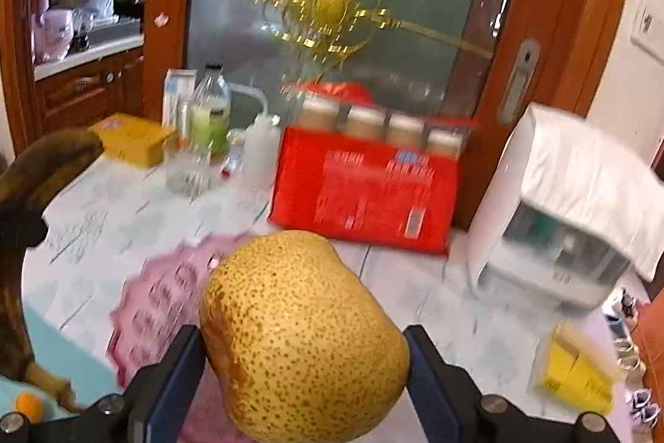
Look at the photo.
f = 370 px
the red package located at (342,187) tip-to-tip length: 27.6 centimetres
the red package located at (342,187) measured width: 15.0 centimetres
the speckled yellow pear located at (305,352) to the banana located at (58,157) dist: 15.0 centimetres
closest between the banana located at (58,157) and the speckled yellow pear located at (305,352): the speckled yellow pear
